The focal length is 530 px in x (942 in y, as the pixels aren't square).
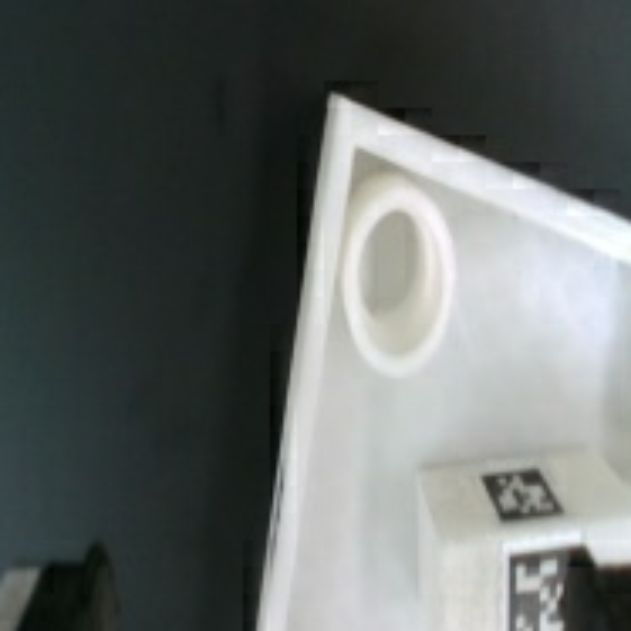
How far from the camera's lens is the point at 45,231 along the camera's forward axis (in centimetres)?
18.1

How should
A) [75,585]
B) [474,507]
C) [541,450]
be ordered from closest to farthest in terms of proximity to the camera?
[75,585] → [474,507] → [541,450]

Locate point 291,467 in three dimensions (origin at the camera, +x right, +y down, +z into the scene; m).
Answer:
(-0.007, 0.026, 0.163)

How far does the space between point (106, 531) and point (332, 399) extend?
0.291 feet

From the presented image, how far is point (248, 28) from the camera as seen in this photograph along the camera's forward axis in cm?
17.4

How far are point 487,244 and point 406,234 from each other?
0.029 meters

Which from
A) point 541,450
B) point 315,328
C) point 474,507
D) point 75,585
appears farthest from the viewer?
point 541,450

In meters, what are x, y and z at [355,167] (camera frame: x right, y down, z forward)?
(0.013, -0.026, 0.168)

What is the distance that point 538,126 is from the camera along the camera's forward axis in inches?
7.20

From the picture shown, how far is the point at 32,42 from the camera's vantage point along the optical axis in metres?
0.172

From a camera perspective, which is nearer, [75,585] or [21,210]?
[75,585]

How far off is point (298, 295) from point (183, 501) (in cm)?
6.1

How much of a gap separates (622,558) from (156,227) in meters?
0.162

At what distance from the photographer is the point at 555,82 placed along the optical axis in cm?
18.1

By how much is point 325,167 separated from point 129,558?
11.0 centimetres

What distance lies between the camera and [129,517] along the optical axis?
0.644ft

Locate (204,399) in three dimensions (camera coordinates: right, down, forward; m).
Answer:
(-0.040, 0.017, 0.191)

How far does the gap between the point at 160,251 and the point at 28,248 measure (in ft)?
0.146

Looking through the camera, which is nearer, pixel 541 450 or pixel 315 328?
pixel 315 328

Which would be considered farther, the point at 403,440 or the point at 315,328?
the point at 403,440

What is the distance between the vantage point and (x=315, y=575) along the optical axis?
0.200m

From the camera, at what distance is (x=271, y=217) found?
0.601 feet

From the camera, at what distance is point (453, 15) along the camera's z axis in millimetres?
177
